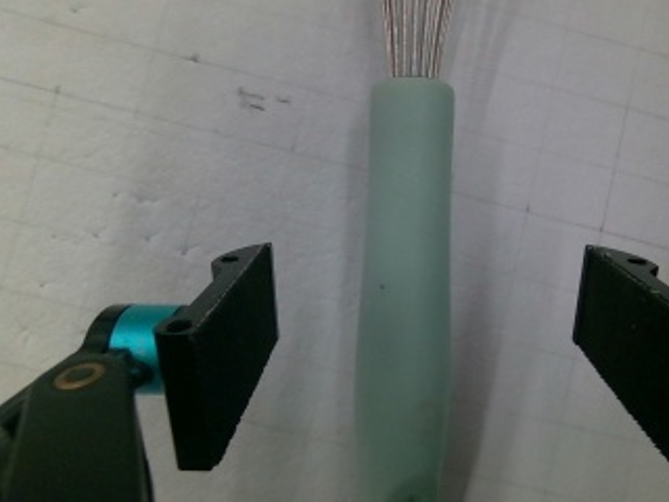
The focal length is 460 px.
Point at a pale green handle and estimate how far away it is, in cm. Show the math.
Pixel: (402, 371)
Edge pixels: (361, 289), (447, 290)
Apparent size = √((447 - 361)² + (290 - 289)²) = 86 px
Real size ≈ 2.1 cm
Distance = focal length · real size / apparent size = 460 · 2.1 / 86 = 11.2 cm
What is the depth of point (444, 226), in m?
0.114
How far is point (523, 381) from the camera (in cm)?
13.4
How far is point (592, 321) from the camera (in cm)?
9.4
